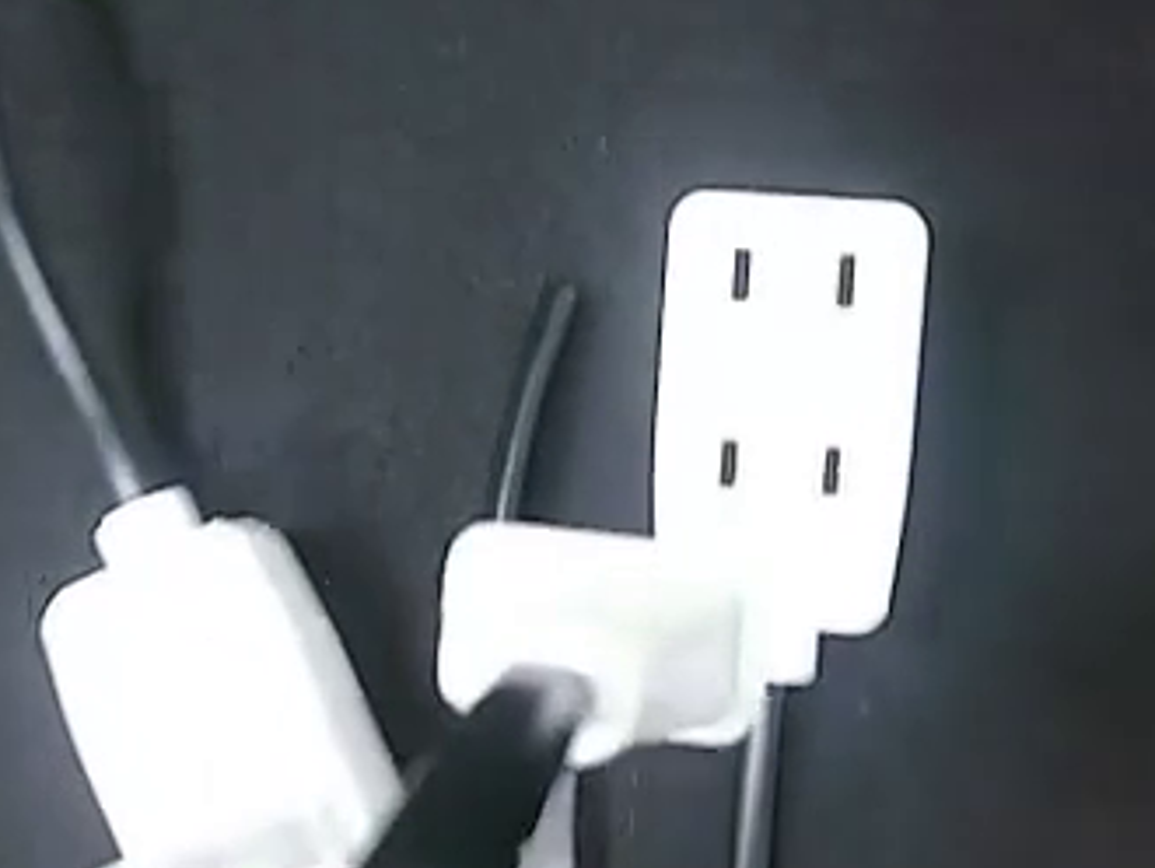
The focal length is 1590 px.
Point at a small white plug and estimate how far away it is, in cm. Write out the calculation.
Position in the image: (208, 691)
Opposite edges: (73, 744), (365, 709)
Span in the image = sqrt((365 - 73)**2 + (744 - 709)**2) = 294 px
Actual span ~ 3.4 cm
Distance = focal length * actual span / span in the image = 1590 * 3.4 / 294 = 18.4 cm
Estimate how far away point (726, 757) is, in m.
0.199
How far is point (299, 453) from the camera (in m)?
0.201
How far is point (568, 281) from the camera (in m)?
0.196
